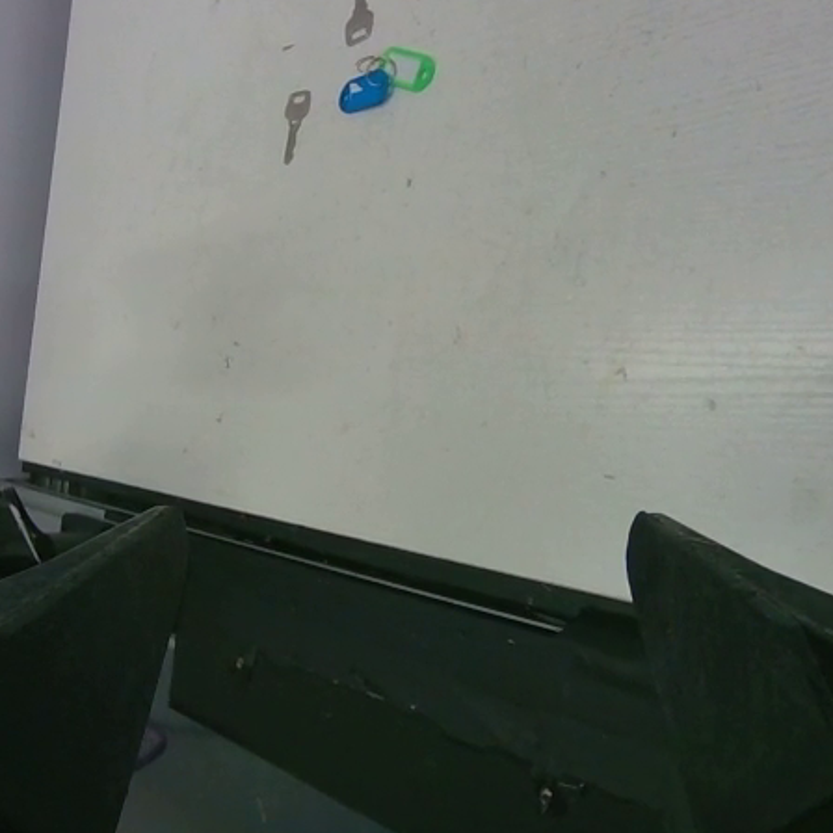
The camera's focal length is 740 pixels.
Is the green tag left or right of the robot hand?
left

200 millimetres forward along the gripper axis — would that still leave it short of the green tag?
yes

